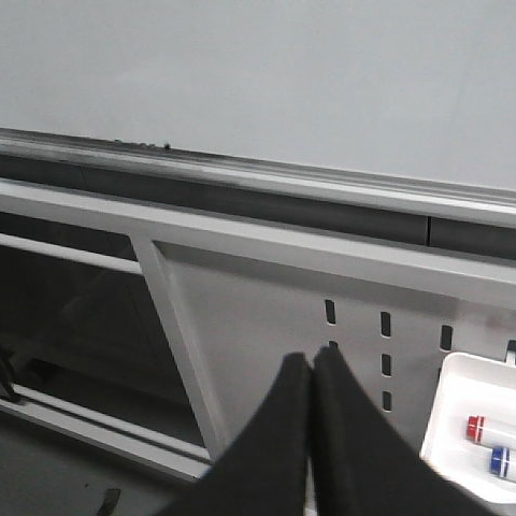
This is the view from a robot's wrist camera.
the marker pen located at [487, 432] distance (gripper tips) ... 24 cm.
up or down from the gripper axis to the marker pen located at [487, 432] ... Down.
